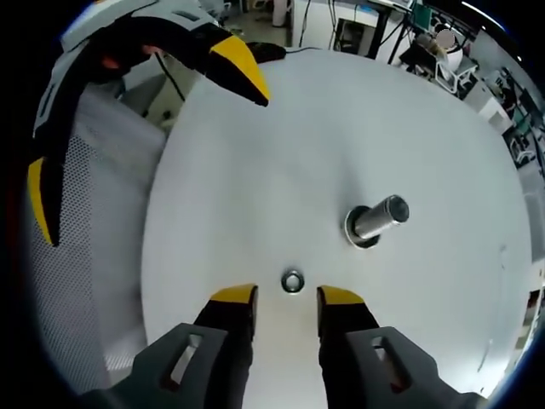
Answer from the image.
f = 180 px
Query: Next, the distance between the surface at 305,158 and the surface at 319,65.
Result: 0.219 meters
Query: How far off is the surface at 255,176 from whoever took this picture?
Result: 0.171 meters
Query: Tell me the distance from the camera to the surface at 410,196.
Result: 0.163 meters
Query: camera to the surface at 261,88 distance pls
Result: 0.083 meters
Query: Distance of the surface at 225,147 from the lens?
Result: 0.183 meters
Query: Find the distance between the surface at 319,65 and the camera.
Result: 0.242 meters
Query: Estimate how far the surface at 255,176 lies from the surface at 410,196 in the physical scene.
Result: 0.168 meters
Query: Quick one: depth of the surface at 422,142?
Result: 0.189 meters
